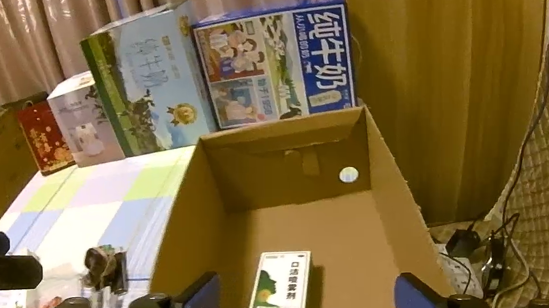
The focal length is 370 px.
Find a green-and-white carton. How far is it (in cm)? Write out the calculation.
Position in the image: (277, 298)
Opposite edges: (251, 294), (307, 299)
Apparent span = √((307 - 251)² + (299 - 294)²) = 56 px
Actual span ≈ 5.8 cm
Depth = focal length × actual span / apparent span = 370 × 5.8 / 56 = 38.3 cm
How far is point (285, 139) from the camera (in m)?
0.458
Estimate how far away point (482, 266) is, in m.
0.727
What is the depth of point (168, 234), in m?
0.304
